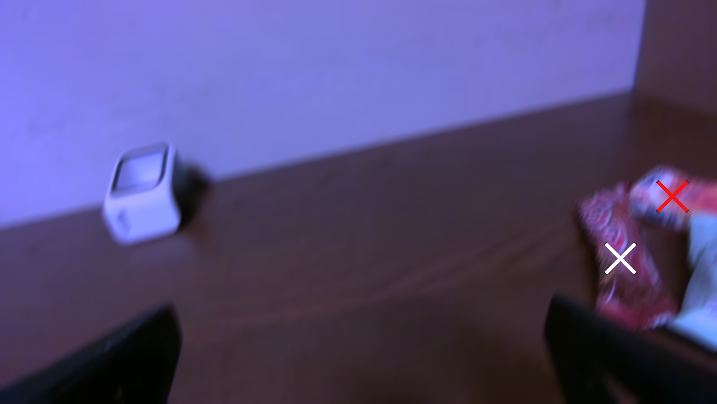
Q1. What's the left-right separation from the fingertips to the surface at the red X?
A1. Should be 11.4 inches right.

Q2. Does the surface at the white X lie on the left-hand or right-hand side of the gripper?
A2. Confirmed: right.

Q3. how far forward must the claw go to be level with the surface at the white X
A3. 6.6 inches or so.

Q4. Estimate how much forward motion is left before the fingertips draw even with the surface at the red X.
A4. I'd say 9.1 inches.

